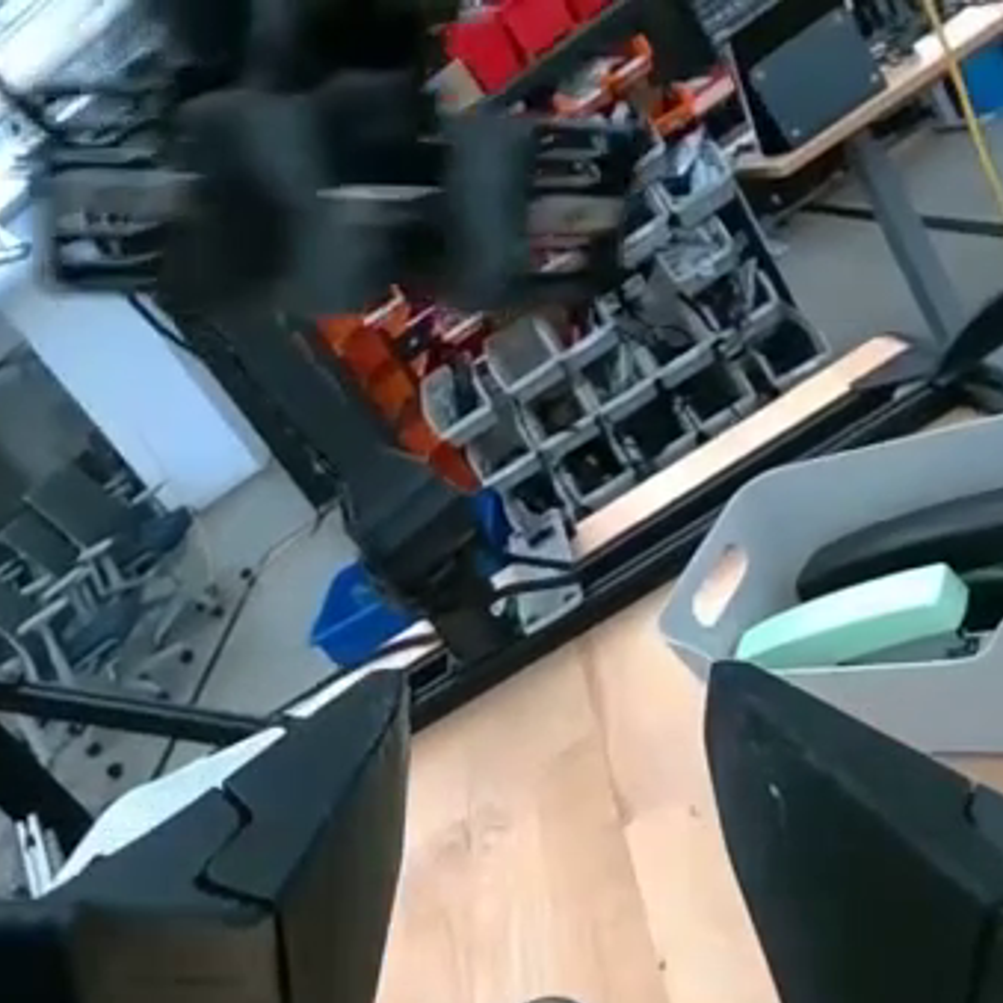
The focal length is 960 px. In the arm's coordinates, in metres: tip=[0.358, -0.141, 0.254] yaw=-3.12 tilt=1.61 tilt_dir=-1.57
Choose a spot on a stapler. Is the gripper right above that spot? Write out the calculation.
Stapler: pixel (859, 616)
Spot straight below the gripper: below the image
Offset right in the image ≈ 0.080 m
Offset up in the image ≈ 0.300 m
Image right, in the arm's axes = (cos(yaw), sin(yaw)) = (cos(-3.12), sin(-3.12)) = (-1.000, -0.022)
Image up, in the arm's axes = (-sin(yaw), cos(yaw)) = (0.022, -1.000)
Move = offset right × image right + offset up × image up = 0.080 × (-1.000, -0.022) + 0.300 × (0.022, -1.000) = (-0.073, -0.302) m
Goal = tip + move = (0.358, -0.141) + (-0.073, -0.302) = (0.285, -0.443) m
Distance to move = √((-0.073)² + (-0.302)²) = 0.311 m
Lined up (within 0.02 m)? 0.311 ≥ 0.02, so no
